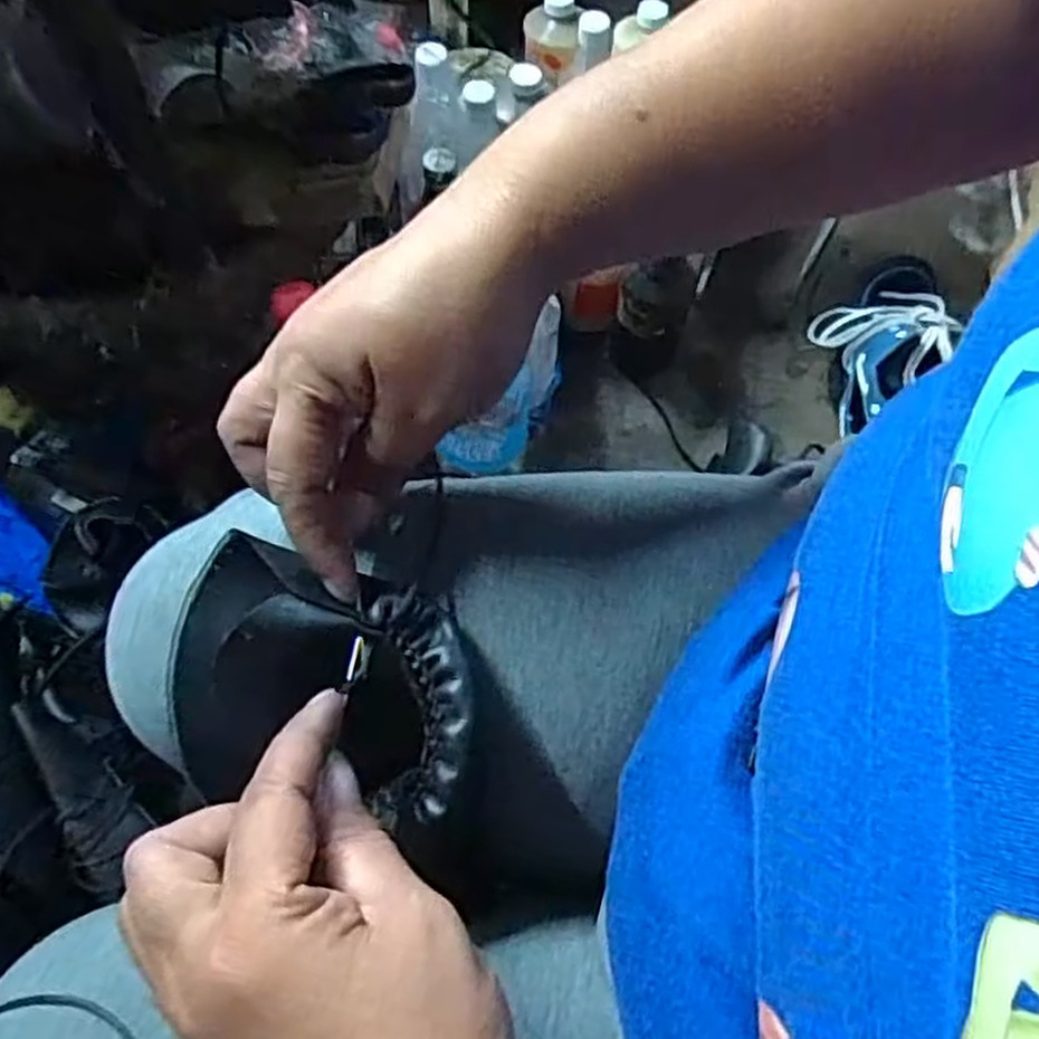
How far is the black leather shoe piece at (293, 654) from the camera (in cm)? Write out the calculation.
Edge pixels: (173, 683), (472, 683)
True span ≈ 10.3 cm
Apparent span = 472 - 173 = 299 px
Focal length ≈ 890 px
Depth = focal length × true span / apparent span = 890 × 10.3 / 299 = 30.7 cm
